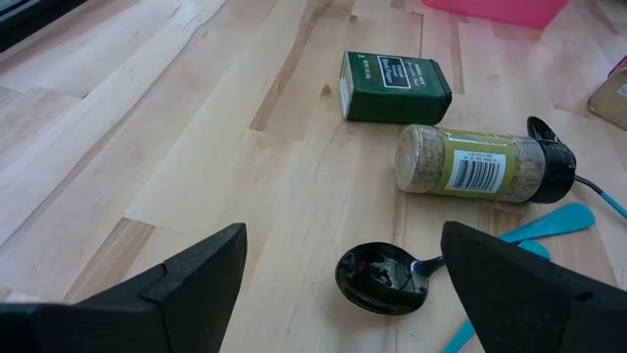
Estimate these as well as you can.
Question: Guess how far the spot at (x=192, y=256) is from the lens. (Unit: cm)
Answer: about 7.9 cm

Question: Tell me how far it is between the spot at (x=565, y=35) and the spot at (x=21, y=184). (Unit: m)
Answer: about 0.576 m

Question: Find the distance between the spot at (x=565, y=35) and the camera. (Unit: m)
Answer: about 0.403 m

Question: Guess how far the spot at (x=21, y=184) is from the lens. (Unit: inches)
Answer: about 7.7 in

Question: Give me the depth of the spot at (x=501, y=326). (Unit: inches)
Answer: about 3.1 in

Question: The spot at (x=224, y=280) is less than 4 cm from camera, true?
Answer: no

